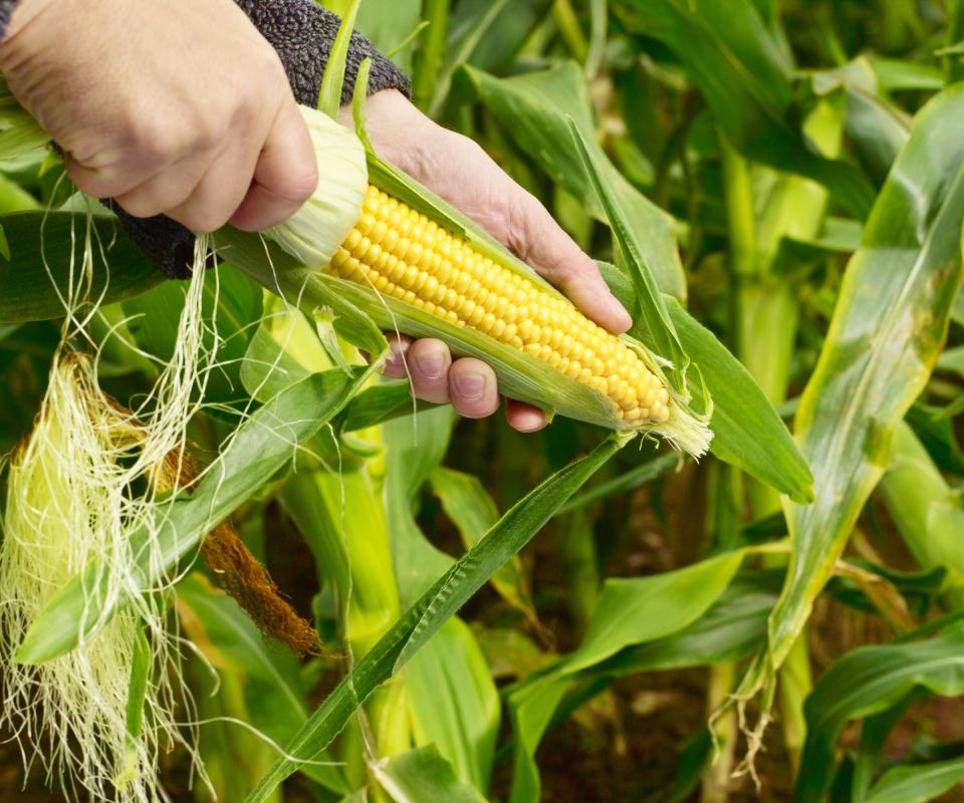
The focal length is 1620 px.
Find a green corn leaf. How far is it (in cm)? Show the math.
Location: (198, 506)
Endpoints: (20, 659), (367, 373)
Apparent span = √((367 - 20)² + (659 - 373)²) = 450 px
Real span ≈ 18.5 cm
Depth = focal length × real span / apparent span = 1620 × 18.5 / 450 = 66.6 cm
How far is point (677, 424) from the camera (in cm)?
75.0
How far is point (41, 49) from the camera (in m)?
0.566
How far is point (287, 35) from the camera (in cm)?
72.6
